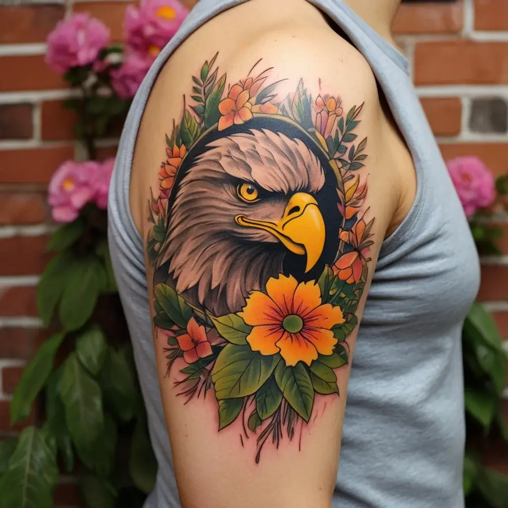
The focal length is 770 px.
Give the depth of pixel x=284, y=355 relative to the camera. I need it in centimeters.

Approximately 62.8 cm

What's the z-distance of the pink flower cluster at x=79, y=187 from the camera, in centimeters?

Approximately 106.1 cm

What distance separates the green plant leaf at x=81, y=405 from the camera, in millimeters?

Approximately 1016 mm

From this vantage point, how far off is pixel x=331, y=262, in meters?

Approximately 0.629 m

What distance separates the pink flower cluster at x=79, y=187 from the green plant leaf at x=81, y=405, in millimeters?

Approximately 296 mm

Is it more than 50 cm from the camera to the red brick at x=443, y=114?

Yes

